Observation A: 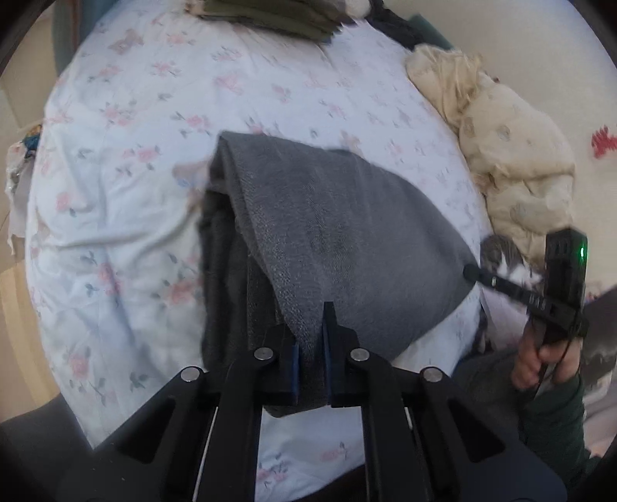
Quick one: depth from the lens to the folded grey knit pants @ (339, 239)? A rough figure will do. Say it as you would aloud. One hundred forty-four millimetres
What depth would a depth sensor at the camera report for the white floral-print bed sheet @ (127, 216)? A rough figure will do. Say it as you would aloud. One hundred fifty-five millimetres
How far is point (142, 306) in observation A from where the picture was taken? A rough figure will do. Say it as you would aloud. One hundred forty-seven millimetres
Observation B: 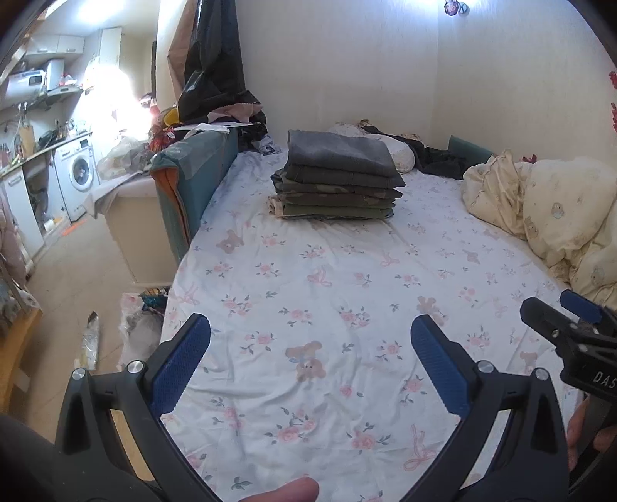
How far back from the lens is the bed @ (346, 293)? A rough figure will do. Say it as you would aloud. Four hundred seven millimetres
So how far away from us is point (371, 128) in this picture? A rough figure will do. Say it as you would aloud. One thousand three hundred forty-eight millimetres
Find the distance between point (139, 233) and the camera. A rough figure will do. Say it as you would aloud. Six hundred fifty-two millimetres
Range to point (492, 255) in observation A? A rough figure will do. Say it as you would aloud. Four hundred twenty millimetres
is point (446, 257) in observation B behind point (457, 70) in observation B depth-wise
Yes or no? No
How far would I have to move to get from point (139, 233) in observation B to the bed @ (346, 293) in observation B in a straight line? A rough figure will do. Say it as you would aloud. Six hundred ninety-eight millimetres
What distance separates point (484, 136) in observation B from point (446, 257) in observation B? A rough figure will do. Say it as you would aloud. One thousand one hundred seventy-nine millimetres
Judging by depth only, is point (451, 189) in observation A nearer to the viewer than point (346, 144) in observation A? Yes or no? No
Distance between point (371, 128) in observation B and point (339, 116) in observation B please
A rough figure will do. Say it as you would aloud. Two hundred fifty millimetres
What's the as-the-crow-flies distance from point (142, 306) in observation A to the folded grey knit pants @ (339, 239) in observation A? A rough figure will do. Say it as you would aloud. One hundred fifty-six millimetres
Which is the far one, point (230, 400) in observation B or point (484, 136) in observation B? Point (484, 136) in observation B
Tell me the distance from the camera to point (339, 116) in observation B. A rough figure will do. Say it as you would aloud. One thousand four hundred thirty-seven millimetres
